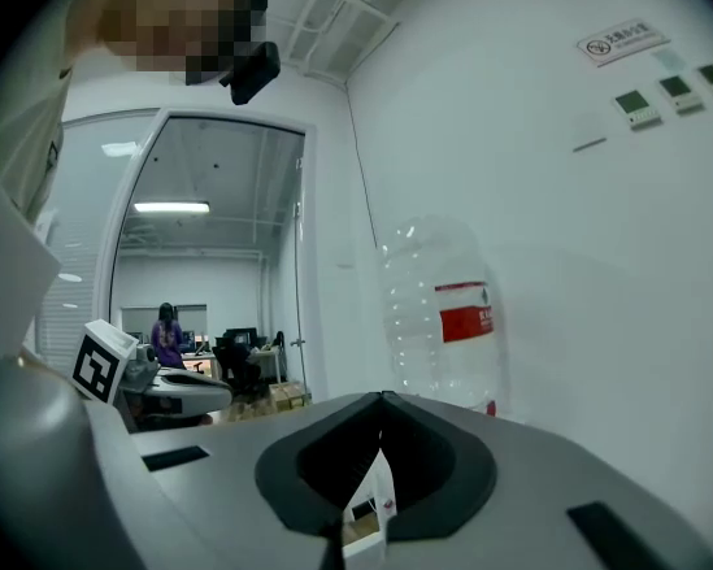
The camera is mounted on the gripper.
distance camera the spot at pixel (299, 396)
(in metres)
1.804 metres
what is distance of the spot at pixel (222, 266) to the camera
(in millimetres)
4010 millimetres
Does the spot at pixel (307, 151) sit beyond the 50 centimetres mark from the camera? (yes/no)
Yes
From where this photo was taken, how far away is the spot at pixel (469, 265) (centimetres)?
33.4 centimetres
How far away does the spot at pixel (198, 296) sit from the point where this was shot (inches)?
144.8 inches
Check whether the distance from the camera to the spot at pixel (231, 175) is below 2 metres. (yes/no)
No
